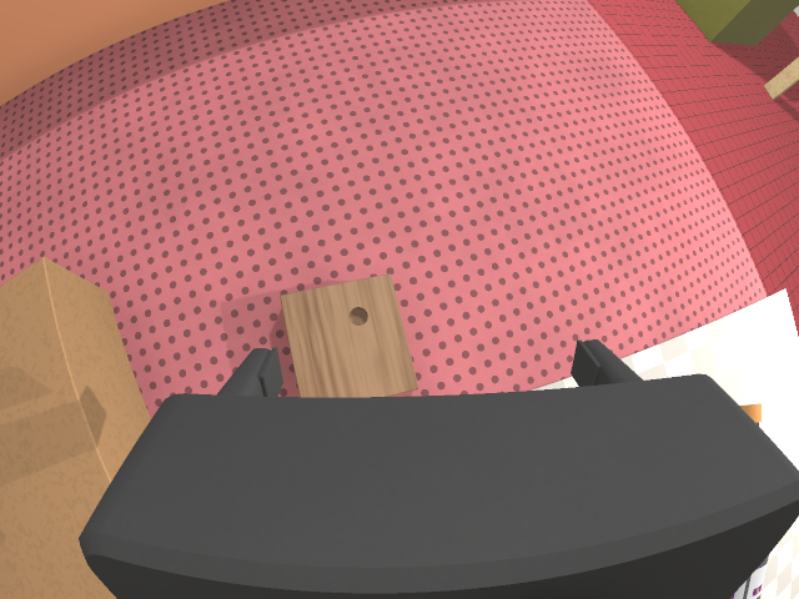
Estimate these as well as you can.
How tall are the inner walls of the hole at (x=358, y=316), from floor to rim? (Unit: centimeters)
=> about 0.4 cm
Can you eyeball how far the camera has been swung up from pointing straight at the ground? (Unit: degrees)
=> about 15 degrees
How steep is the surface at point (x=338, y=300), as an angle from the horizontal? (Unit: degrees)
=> about 0 degrees
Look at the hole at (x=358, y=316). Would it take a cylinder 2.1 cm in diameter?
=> no
